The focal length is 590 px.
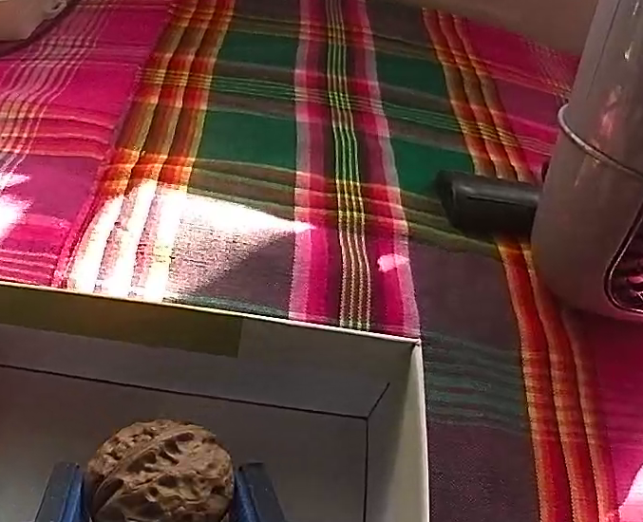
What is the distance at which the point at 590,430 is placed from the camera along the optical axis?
163 millimetres

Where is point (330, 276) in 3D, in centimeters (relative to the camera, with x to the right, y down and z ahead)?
(0.3, 0.5, 17.7)

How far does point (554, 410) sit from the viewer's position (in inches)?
6.49

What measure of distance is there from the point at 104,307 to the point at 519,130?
0.224m

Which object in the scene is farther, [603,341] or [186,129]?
[186,129]

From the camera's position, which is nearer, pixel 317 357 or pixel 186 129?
pixel 317 357

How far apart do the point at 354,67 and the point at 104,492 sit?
234 millimetres

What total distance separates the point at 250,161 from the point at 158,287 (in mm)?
69

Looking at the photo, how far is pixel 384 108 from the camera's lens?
10.06 inches

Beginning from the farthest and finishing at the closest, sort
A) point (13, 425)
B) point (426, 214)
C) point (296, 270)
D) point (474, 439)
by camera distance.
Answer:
point (426, 214) → point (296, 270) → point (474, 439) → point (13, 425)

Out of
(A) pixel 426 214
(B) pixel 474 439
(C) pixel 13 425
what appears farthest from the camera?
(A) pixel 426 214

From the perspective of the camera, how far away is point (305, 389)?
0.442 ft

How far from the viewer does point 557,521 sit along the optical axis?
0.141 meters

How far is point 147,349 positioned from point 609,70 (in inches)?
5.69

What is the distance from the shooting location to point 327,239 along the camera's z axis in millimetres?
187

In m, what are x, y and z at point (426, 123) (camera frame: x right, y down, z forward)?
(0.049, -0.061, 0.254)

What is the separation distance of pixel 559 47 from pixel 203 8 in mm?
241

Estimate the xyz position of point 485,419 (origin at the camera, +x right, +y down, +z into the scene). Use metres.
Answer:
(0.048, 0.043, 0.158)

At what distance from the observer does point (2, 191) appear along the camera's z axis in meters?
0.179

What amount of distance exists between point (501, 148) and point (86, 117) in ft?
0.587

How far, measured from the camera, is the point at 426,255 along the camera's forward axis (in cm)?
19.6

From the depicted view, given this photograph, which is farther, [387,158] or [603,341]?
[387,158]

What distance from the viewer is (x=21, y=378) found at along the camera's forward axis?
13.1 cm
